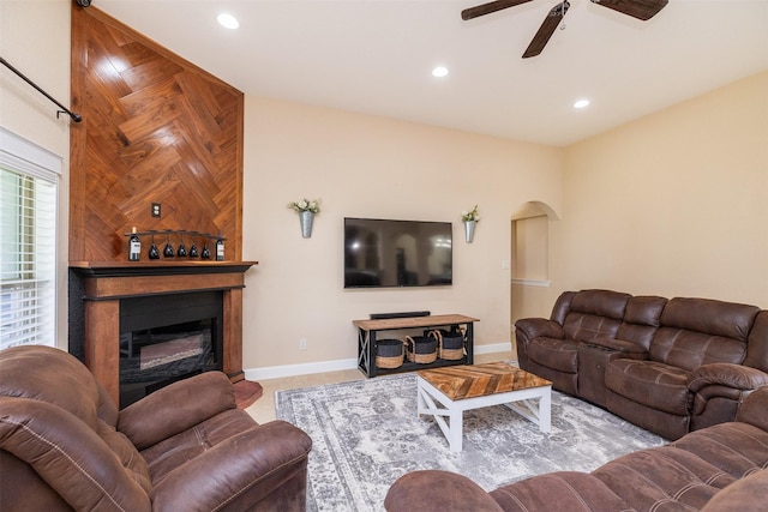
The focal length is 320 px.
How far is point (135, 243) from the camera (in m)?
2.55
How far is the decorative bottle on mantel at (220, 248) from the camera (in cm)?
320.9
